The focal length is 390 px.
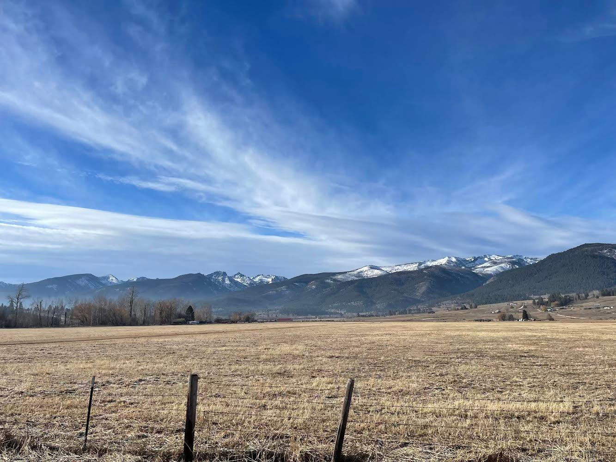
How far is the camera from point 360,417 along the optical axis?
13.1 m

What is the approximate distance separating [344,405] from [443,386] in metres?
11.8

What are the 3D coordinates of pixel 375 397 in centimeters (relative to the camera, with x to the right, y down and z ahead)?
(290, 715, 1658)

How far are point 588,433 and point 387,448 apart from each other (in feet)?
20.8

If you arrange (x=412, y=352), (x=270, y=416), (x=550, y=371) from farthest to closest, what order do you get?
(x=412, y=352) > (x=550, y=371) > (x=270, y=416)

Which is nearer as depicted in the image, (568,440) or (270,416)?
(568,440)

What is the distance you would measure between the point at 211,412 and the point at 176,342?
136 feet

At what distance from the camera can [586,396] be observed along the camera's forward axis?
16.7m

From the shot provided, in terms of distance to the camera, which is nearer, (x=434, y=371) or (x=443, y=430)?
(x=443, y=430)

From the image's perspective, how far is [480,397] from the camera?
54.5 feet

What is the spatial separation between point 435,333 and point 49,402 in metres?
63.5

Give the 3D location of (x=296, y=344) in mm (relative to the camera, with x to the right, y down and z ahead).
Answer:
(-1317, 13467, 45750)

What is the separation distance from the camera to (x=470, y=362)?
2814 centimetres

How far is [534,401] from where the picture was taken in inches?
616

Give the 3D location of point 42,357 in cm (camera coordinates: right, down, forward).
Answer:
(-2187, 1046, 3178)

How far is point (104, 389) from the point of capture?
59.1 feet

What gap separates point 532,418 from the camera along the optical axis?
13.0m

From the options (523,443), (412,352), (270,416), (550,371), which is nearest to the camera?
(523,443)

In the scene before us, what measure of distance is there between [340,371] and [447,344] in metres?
24.4

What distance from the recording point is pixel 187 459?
9383 mm

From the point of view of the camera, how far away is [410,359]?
2978 cm

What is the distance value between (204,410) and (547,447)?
10712 mm

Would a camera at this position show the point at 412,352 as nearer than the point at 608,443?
No
